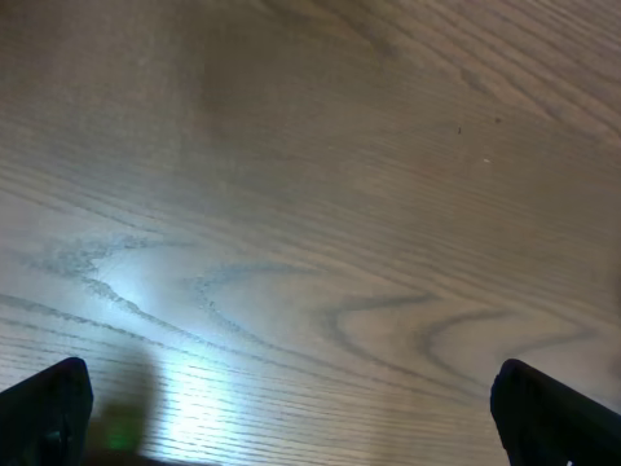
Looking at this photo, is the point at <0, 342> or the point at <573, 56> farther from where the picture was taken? point at <573, 56>
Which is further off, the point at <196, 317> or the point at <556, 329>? point at <556, 329>
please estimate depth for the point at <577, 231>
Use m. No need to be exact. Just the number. 0.42
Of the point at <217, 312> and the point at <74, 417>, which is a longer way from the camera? point at <217, 312>
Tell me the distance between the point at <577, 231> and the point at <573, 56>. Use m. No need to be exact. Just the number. 0.16
